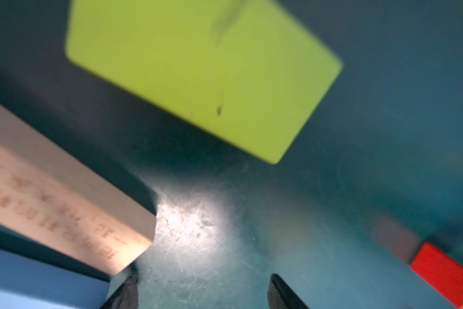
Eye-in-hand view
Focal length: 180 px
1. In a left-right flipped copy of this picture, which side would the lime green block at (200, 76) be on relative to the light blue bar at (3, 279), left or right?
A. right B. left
B
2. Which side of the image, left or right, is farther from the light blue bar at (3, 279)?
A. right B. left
A
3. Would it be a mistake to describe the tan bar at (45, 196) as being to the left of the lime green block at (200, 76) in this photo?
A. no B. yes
A
